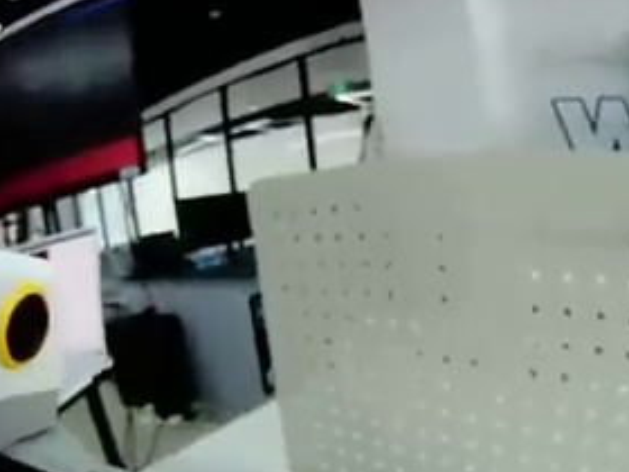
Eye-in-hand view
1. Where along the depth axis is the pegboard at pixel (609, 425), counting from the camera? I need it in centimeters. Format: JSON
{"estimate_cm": 28.8}
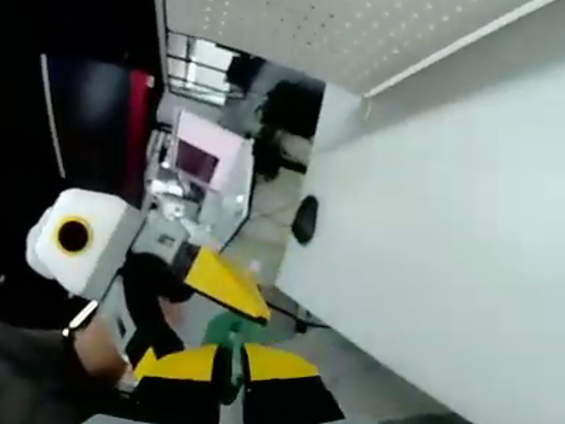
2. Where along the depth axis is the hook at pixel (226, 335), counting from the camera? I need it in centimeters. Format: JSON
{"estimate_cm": 12.2}
